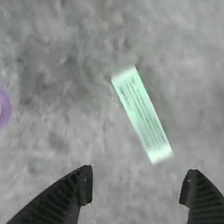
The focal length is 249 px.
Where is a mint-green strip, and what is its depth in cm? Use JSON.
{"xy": [142, 115], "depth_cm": 16.5}
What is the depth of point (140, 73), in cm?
15.4
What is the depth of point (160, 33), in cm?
14.5
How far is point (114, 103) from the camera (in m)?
0.16
